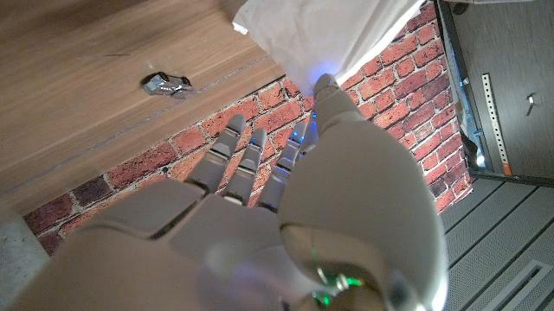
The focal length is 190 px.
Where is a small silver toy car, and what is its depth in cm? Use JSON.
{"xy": [167, 84], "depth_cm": 23.3}
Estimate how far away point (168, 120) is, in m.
0.42
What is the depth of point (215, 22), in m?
0.20
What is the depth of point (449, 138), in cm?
90.7
